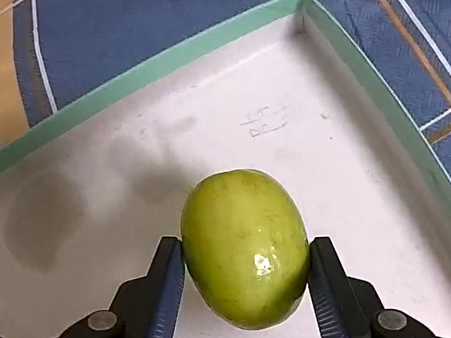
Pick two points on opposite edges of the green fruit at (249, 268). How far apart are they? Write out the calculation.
Real size ≈ 4.8 cm
Edges: (230, 171), (261, 328)
Size in the image = √((261 - 230)² + (328 - 171)²) = 160 px
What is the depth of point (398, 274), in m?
0.153
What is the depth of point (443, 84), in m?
0.179
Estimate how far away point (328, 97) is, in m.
0.186
